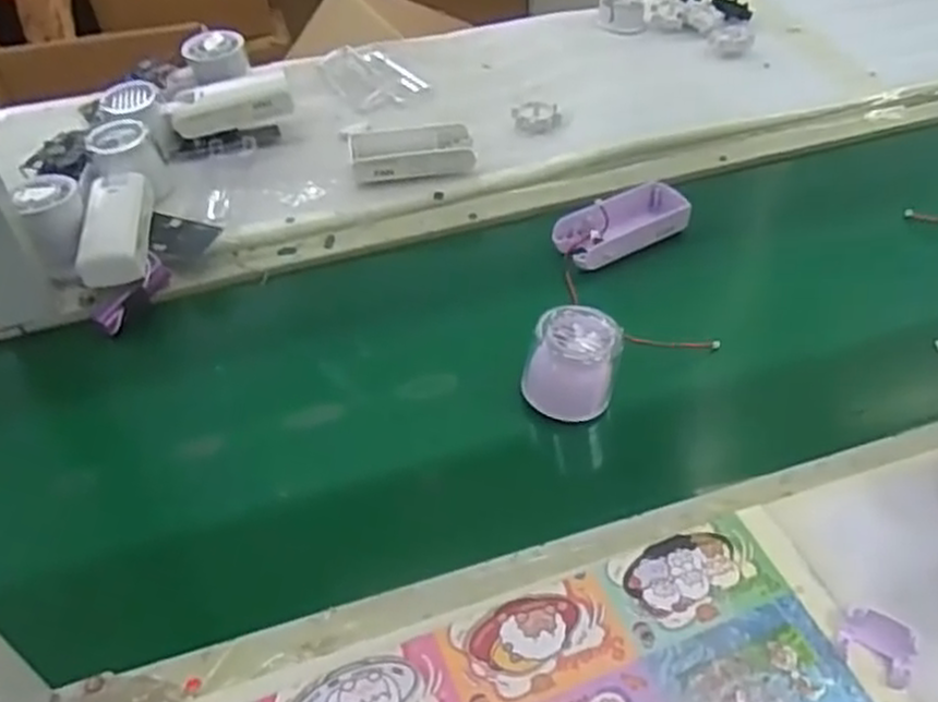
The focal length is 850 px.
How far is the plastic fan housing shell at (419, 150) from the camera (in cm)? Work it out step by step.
Opposite edges: (350, 158), (472, 146)
Real span: about 10.7 cm
Span in pixels = sqrt((472 - 350)^2 + (158 - 146)^2) = 123 px
Distance = focal length * real span / span in pixels = 850 * 10.7 / 123 = 73.9 cm
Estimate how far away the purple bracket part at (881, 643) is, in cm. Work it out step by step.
Opposite edges: (837, 634), (911, 673)
Real span: about 4.1 cm
Span in pixels = sqrt((911 - 837)^2 + (673 - 634)^2) = 84 px
Distance = focal length * real span / span in pixels = 850 * 4.1 / 84 = 41.5 cm
